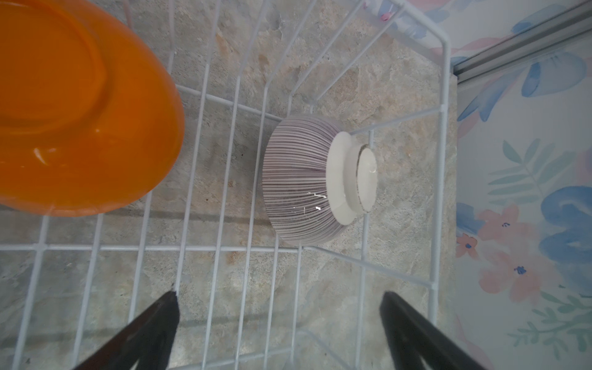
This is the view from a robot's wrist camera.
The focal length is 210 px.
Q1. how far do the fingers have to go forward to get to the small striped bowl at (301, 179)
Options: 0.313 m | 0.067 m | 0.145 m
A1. 0.067 m

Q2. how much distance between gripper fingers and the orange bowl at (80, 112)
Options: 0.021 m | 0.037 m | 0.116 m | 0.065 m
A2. 0.116 m

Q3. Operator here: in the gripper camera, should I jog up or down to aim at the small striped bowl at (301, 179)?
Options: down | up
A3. up

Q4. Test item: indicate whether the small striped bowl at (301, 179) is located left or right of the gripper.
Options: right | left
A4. right

